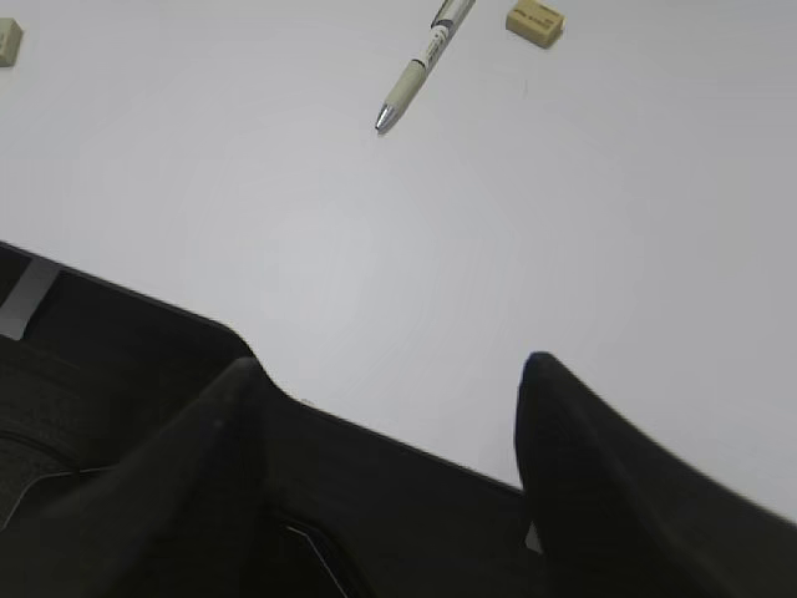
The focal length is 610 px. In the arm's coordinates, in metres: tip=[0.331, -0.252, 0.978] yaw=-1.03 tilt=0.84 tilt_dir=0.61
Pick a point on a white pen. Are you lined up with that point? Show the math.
White pen: pixel (424, 65)
Spot straight below the gripper: (427, 523)
Error right in the image: about 0.011 m
Error up in the image: about 0.251 m
Image right, in the arm's axes = (cos(yaw), sin(yaw)) = (cos(-1.03), sin(-1.03)) = (0.515, -0.857)
Image up, in the arm's axes = (-sin(yaw), cos(yaw)) = (0.857, 0.515)
Move = error right * image right + error up * image up = 0.011 * (0.515, -0.857) + 0.251 * (0.857, 0.515) = (0.221, 0.120) m
Goal = tip + move = (0.331, -0.252) + (0.221, 0.120) = (0.552, -0.132) m
Distance to move = sqrt(0.221^2 + 0.120^2) = 0.251 m
Lined up (within 0.02 m)? 0.251 >= 0.02, so no
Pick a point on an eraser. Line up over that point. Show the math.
Eraser: pixel (536, 20)
Spot straight below the gripper: (427, 523)
Error right in the image: about 0.083 m
Error up in the image: about 0.280 m
Image right, in the arm's axes = (cos(yaw), sin(yaw)) = (cos(-1.03), sin(-1.03)) = (0.515, -0.857)
Image up, in the arm's axes = (-sin(yaw), cos(yaw)) = (0.857, 0.515)
Move = error right * image right + error up * image up = 0.083 * (0.515, -0.857) + 0.280 * (0.857, 0.515) = (0.283, 0.073) m
Goal = tip + move = (0.331, -0.252) + (0.283, 0.073) = (0.614, -0.179) m
Distance to move = sqrt(0.283^2 + 0.073^2) = 0.292 m
Lined up before the move (within 0.02 m)? 0.292 >= 0.02, so no
